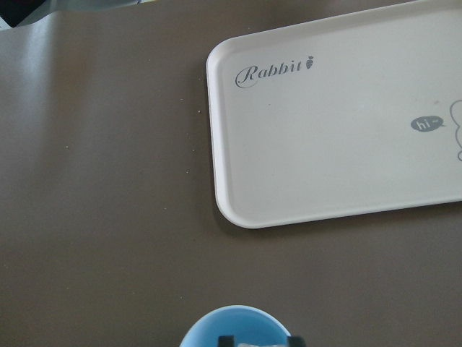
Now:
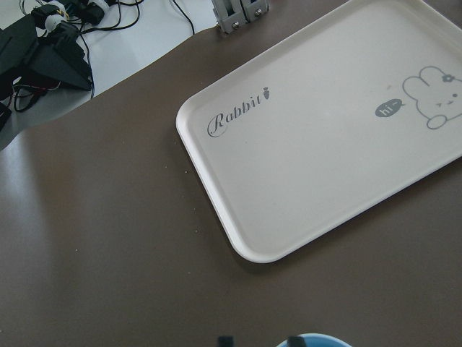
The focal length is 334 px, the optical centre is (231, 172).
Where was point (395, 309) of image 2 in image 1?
[348, 317]
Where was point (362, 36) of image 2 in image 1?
[431, 40]
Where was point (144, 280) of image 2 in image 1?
[120, 199]
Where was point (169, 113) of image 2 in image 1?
[204, 46]
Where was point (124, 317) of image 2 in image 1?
[89, 226]
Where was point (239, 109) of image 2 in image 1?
[275, 68]
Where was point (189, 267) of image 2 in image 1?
[167, 203]
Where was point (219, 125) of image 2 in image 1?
[250, 77]
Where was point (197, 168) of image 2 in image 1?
[211, 111]
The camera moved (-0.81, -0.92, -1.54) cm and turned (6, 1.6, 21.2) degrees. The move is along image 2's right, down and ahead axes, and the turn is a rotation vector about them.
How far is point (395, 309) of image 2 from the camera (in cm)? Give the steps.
Same point in image 1: (348, 317)
Lens distortion: small
Corrected for the turn = (348, 317) rotated by (-6, -1.6, -21.2) degrees = (395, 304)
Disparity in y = 304 − 309 = -5 px, too small to triangulate
Estimated depth ≈ 26.8 cm
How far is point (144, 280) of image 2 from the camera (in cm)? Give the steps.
Same point in image 1: (120, 199)
Lens distortion: small
Corrected for the turn = (120, 199) rotated by (-6, -1.6, -21.2) degrees = (132, 276)
Disparity in x = 132 − 144 = -12 px
Pixels from centre = 132 − 231 = -99 px
Depth = (focal length × move right − pixels from centre × move ahead) / disparity = (334 × (-0.81) − (-99) × (-1.54)) / (-12) = (-270.54 − 152.46) / (-12) = -423 / (-12) = 35.2 cm
